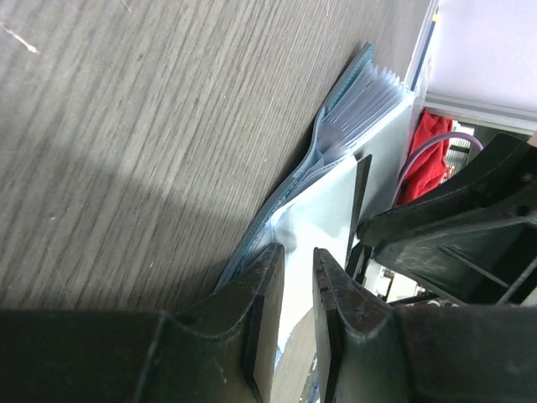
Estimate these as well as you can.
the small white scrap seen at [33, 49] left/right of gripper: Left
